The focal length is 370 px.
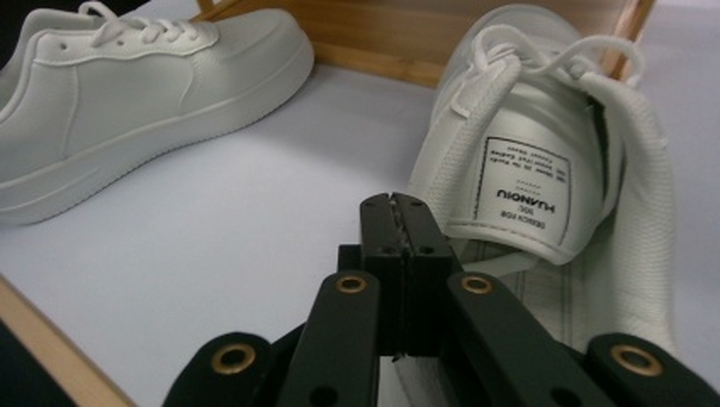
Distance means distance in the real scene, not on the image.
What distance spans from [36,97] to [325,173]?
18.2 centimetres

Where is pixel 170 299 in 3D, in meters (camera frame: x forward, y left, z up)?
(0.215, 0.110, -0.057)

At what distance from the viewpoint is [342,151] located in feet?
0.898

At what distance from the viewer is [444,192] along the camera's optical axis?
10.1cm

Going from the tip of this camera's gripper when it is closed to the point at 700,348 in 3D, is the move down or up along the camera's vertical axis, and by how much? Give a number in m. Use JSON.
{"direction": "down", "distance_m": 0.058}

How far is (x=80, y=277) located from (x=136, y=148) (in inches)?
3.89

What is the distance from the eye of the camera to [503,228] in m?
0.101

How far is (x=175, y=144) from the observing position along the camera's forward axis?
0.293 meters

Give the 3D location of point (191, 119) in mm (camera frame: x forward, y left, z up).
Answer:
(282, 129, 64)

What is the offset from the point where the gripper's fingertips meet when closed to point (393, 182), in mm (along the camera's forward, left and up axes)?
(136, -14, 20)

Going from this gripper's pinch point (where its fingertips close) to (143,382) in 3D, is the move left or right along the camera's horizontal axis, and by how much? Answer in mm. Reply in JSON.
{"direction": "left", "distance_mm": 119}

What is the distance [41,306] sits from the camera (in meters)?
0.224

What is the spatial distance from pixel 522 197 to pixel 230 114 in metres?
0.249

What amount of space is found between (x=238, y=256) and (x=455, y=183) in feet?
0.542

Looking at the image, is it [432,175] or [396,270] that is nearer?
[396,270]

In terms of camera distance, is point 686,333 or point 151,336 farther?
point 151,336

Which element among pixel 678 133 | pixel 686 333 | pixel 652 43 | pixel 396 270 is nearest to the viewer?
pixel 396 270

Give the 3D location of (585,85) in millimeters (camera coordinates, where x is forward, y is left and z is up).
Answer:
(115, -71, 37)

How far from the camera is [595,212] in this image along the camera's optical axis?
10.8 cm

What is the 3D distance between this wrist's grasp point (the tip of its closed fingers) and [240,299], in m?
0.133

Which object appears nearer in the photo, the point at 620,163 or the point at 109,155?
the point at 620,163

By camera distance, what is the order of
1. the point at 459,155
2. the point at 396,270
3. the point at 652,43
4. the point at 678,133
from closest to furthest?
the point at 396,270 → the point at 459,155 → the point at 678,133 → the point at 652,43

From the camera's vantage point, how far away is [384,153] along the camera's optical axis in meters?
0.267

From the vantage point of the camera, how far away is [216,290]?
215 millimetres

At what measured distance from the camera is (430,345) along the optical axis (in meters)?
0.078

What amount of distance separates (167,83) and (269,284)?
16.4 cm

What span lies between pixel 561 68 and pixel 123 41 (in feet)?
0.858
